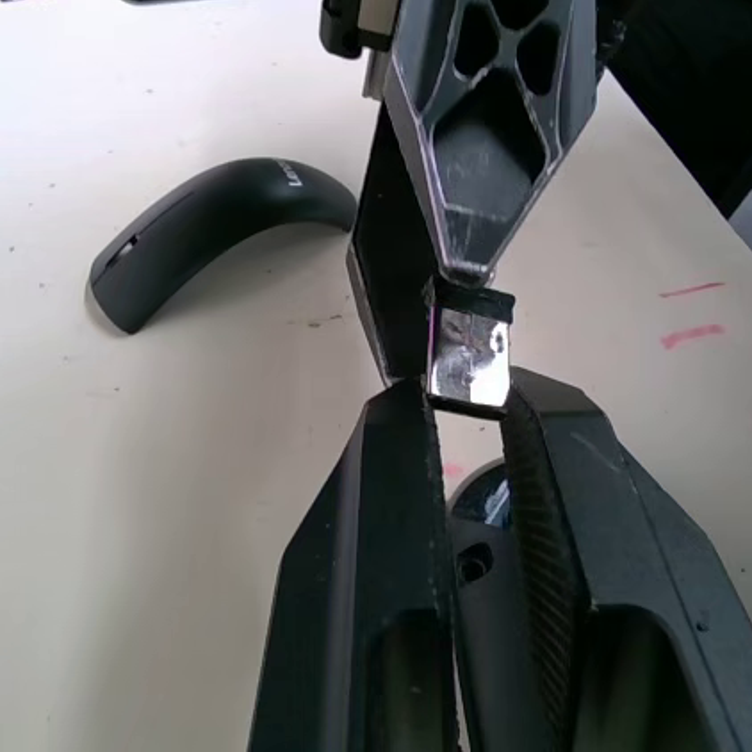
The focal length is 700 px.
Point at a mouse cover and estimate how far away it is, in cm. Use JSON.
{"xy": [212, 236], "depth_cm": 27.0}
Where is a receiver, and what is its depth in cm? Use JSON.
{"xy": [467, 364], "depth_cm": 9.3}
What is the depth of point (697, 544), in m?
0.066
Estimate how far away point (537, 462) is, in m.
0.077
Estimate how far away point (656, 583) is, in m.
0.062
